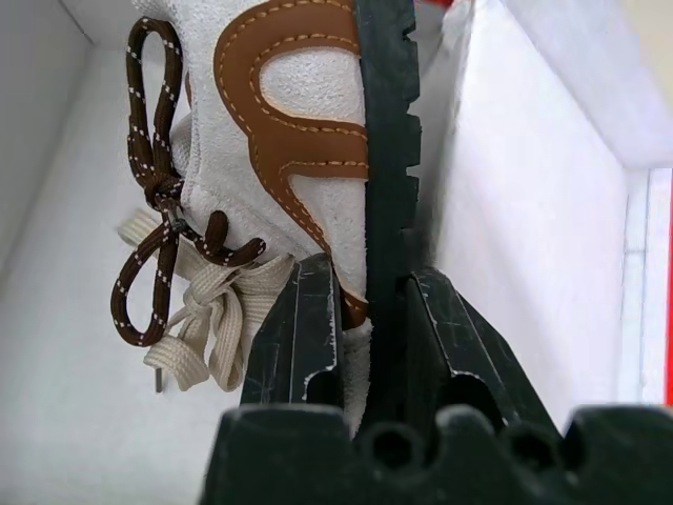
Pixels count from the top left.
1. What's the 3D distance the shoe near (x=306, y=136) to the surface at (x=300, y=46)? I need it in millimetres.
18 millimetres
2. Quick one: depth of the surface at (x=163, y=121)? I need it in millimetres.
116 millimetres
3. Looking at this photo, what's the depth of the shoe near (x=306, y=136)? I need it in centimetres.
8.8 centimetres
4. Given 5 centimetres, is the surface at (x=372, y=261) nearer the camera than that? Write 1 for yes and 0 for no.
0
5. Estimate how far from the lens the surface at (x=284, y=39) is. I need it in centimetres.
8.4 centimetres
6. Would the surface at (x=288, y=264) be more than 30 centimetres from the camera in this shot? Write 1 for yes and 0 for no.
0
